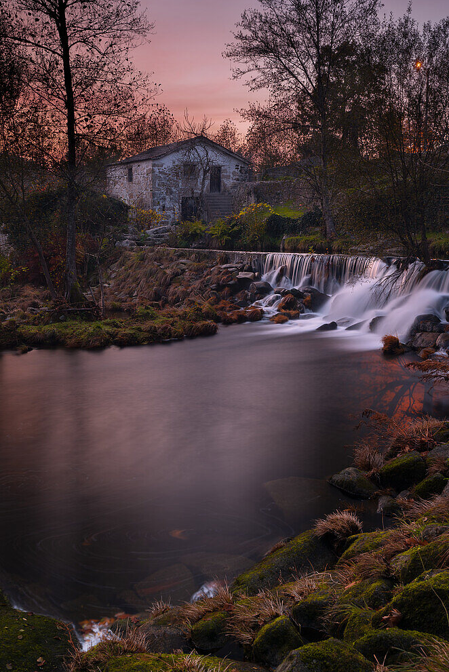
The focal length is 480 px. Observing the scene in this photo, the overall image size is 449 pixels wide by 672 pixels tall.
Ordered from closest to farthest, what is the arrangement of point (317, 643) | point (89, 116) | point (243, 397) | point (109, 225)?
point (317, 643)
point (243, 397)
point (89, 116)
point (109, 225)

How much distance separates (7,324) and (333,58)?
69.8 feet

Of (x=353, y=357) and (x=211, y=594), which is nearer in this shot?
(x=211, y=594)

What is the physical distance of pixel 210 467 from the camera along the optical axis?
7906mm

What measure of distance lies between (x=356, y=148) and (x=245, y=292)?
9.51m

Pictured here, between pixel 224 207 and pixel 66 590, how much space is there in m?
40.4

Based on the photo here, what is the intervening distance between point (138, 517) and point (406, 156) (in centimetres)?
1378

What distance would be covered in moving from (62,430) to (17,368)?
5.47 meters

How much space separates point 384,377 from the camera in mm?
12234

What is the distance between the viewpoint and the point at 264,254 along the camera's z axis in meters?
27.1

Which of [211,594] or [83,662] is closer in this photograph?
[83,662]

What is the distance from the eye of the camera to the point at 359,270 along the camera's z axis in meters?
21.4

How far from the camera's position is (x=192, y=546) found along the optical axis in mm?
5633

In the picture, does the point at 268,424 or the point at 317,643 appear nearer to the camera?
the point at 317,643

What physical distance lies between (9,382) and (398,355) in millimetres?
11101

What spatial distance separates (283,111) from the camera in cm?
2682

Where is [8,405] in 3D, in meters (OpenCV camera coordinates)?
(-5.02, 1.62, 11.18)

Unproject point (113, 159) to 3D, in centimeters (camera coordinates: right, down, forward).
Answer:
(-481, -768, 2071)

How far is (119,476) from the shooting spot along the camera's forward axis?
25.2 ft

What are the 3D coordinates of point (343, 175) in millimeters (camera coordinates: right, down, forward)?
(4508, -6060, 17917)

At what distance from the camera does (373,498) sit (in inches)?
251

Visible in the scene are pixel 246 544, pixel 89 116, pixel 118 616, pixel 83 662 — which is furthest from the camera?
pixel 89 116

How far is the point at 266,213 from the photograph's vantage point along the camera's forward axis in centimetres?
3234
